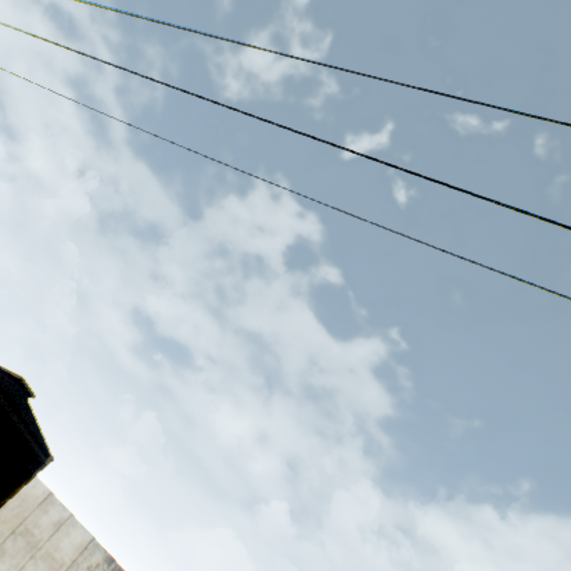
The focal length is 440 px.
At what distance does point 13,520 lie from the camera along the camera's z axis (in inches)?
613

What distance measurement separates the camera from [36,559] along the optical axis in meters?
14.9

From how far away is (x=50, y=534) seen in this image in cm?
1541

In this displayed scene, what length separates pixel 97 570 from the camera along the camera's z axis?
1489 cm

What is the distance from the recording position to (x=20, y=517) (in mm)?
15643

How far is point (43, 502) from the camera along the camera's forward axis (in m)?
16.0

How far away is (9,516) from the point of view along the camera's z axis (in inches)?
616

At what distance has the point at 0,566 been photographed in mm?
14667

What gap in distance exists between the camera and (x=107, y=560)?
15.1m
